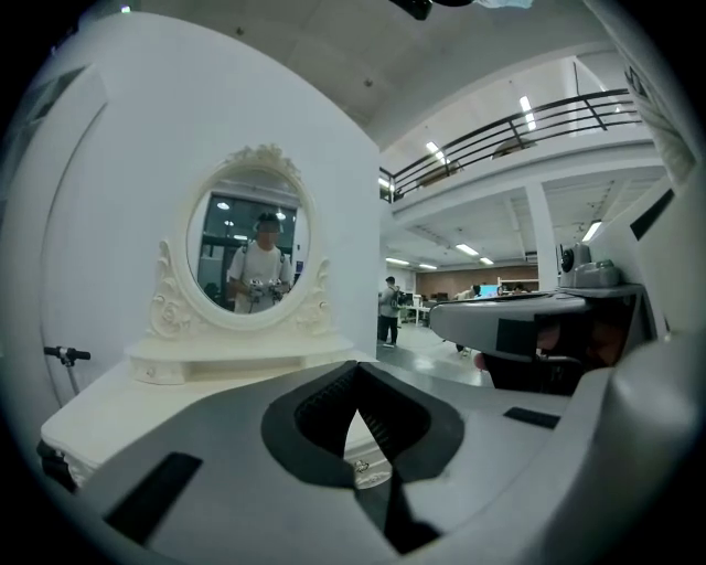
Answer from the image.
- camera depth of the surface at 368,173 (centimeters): 88.9
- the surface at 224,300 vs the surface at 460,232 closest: surface at 224,300
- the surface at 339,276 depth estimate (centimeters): 74.3
